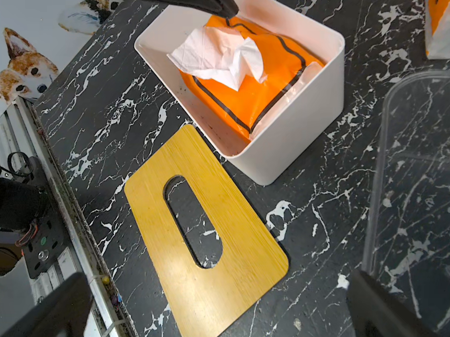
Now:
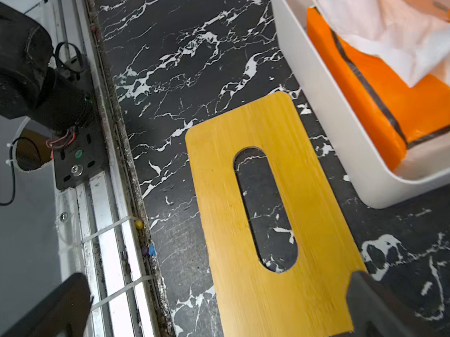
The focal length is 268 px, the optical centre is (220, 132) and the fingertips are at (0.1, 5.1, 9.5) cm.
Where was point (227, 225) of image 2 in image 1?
[168, 247]
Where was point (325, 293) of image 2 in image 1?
[247, 267]
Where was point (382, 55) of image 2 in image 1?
[213, 77]
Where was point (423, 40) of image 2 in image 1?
[233, 57]
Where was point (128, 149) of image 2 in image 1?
[84, 219]
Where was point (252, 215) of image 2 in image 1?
[185, 230]
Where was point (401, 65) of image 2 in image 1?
[226, 78]
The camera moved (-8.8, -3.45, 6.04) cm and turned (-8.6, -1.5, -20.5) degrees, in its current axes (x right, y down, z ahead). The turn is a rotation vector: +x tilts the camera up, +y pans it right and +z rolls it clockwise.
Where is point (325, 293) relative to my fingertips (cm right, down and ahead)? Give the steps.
In image 1: (247, 267)
Lens distortion: small
Corrected for the turn = (247, 267) rotated by (8.6, 1.5, 20.5) degrees = (213, 223)
Parallax in x = 213 − 325 = -112 px
Pixels from centre = 213 − 220 = -7 px
Depth = (focal length × move right − pixels from centre × move ahead) ÷ parallax = (268 × (-8.8) − (-7) × 6.04) ÷ (-112) = (-2358.4 − (-42.28)) ÷ (-112) = -2316.12 ÷ (-112) = 20.7 cm
Right of the camera ≈ 8.2 cm
Down from the camera ≈ 11.7 cm
Offset = (right, down, depth) − fingertips = (8.2, 11.7, 20.7) − (0.1, 5.1, 9.5) = (8.1, 6.6, 11.2) cm
Between the fingers? no
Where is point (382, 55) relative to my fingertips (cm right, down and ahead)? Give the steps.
In image 1: (213, 77)
Lens distortion: small
Corrected for the turn = (213, 77) rotated by (8.6, 1.5, 20.5) degrees = (248, 37)
Parallax in x = 248 − 382 = -134 px
Pixels from centre = 248 − 220 = 28 px
Depth = (focal length × move right − pixels from centre × move ahead) ÷ parallax = (268 × (-8.8) − 28 × 6.04) ÷ (-134) = (-2358.4 − 169.12) ÷ (-134) = -2527.52 ÷ (-134) = 18.9 cm
Right of the camera ≈ 11.5 cm
Down from the camera ≈ -5.1 cm
Offset = (right, down, depth) − fingertips = (11.5, -5.1, 18.9) − (0.1, 5.1, 9.5) = (11.4, -10.2, 9.4) cm
Between the fingers? no
